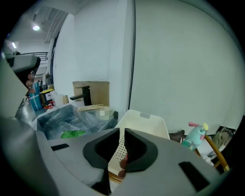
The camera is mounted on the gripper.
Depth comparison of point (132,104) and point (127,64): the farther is point (132,104).
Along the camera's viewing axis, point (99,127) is 25.3 cm out.
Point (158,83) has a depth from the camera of 47.5 cm.
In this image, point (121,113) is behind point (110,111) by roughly 12.2 cm.
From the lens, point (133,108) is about 63.0 cm away.
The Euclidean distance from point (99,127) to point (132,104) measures 43.7 cm.
